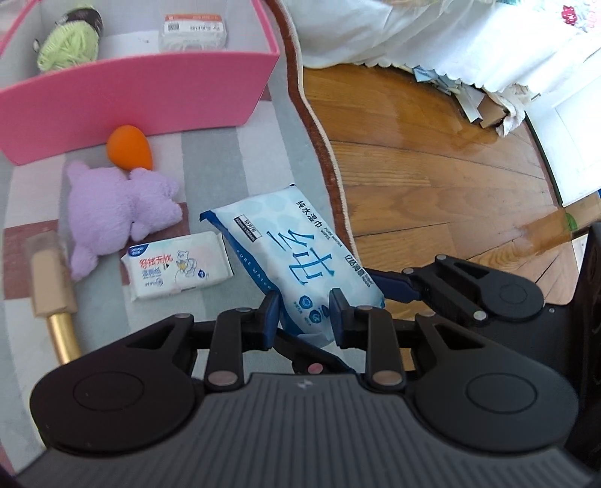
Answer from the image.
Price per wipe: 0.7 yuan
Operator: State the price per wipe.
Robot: 0.7 yuan
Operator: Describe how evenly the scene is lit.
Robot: The light is soft and fairly even, with no harsh shadows across the objects.
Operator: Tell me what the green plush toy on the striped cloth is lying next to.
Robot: The plush toy is purple, not green; it's beside a small white packet.
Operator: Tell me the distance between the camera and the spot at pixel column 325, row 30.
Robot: Somewhere near 12.4 in.
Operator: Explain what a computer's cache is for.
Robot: A cache keeps frequently used data close at hand so the computer can get to it faster.
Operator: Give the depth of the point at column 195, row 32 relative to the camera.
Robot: 10.0 in.
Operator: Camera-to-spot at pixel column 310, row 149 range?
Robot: I'd estimate 12.5 in.
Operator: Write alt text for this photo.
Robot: A black gripper holds a blue-and-white packet over a striped cloth, near a plush toy and a pink box.
